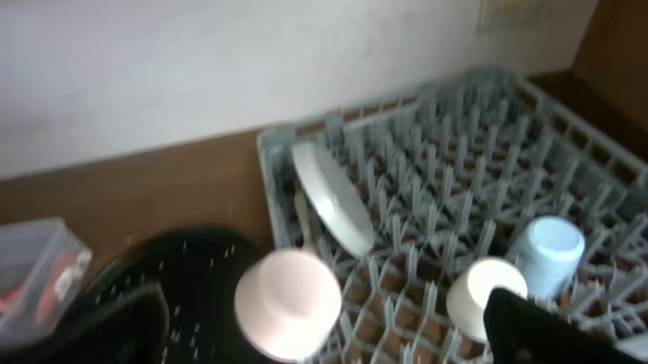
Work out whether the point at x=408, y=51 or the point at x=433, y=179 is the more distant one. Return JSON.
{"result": "point at x=408, y=51"}

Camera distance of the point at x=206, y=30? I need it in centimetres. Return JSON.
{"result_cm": 63.5}

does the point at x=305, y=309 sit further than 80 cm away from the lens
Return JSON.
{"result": false}

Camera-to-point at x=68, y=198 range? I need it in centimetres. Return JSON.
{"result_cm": 75.6}

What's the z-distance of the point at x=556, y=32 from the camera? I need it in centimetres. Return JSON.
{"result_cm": 68.5}

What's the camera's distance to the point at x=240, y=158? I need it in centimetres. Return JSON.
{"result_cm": 74.2}

